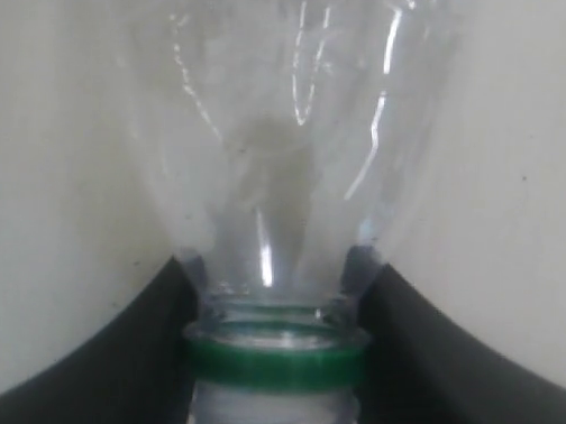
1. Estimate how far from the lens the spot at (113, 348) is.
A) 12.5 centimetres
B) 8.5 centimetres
B
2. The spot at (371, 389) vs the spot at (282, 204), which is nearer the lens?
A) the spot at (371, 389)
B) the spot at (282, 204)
A
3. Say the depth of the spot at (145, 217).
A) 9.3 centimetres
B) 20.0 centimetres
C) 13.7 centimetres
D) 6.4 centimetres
C
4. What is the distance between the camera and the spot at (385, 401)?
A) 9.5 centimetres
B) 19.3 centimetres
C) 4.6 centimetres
A
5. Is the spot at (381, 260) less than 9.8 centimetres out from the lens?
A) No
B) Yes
A
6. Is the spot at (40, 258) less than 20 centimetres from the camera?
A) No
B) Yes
B
